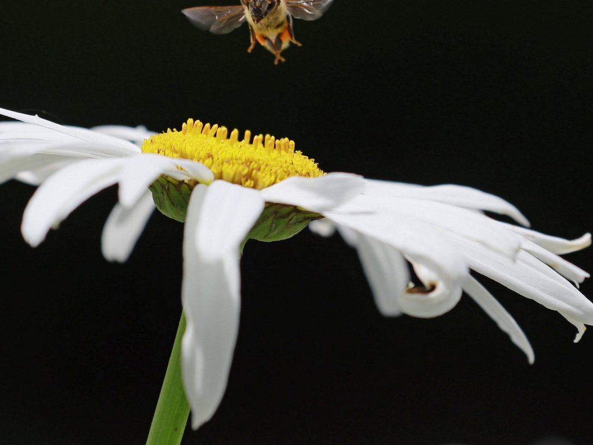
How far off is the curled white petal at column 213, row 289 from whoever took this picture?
10.6cm.
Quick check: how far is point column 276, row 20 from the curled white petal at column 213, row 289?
It comes to 9.6cm.
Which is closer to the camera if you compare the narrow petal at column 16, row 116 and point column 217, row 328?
Point column 217, row 328, it seems.
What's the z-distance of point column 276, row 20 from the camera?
Estimated at 19.3cm.
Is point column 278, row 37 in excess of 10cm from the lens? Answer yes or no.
yes
